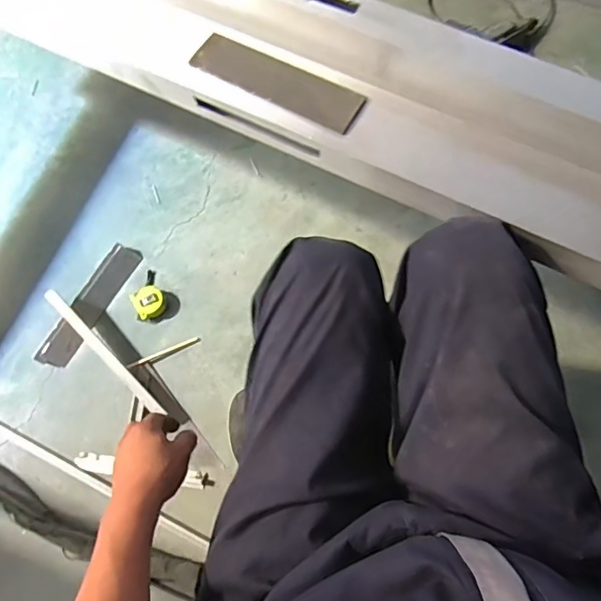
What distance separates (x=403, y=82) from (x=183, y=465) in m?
0.498

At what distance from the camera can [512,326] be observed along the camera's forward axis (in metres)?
0.440

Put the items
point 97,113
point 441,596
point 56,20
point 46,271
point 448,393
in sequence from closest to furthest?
1. point 441,596
2. point 448,393
3. point 56,20
4. point 46,271
5. point 97,113

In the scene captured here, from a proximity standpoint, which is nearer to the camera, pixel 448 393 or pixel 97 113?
pixel 448 393

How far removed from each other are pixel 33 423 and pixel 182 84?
0.728 metres

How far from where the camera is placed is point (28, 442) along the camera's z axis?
95.4 centimetres

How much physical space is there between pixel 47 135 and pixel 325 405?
1071 mm

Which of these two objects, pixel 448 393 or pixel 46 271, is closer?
pixel 448 393

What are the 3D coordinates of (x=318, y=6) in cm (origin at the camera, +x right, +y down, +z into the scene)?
(2.1, -33.7, 56.9)

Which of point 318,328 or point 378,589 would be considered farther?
point 318,328

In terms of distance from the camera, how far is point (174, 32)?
2.080 feet

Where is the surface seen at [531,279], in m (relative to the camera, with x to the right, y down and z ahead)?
(0.219, -0.020, 0.469)

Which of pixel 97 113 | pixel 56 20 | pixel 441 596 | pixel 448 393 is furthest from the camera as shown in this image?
pixel 97 113

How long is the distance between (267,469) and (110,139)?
0.983 m

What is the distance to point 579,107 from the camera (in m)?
0.508

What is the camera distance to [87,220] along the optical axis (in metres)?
1.109

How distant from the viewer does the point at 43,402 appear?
97.8cm

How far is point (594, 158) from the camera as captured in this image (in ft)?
1.673

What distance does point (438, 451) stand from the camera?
1.483ft

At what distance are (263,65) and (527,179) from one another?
0.337 meters

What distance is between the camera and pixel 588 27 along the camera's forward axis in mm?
1103

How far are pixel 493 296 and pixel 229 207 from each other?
0.759 metres

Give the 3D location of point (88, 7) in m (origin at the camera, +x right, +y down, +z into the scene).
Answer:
(-0.300, -0.415, 0.702)
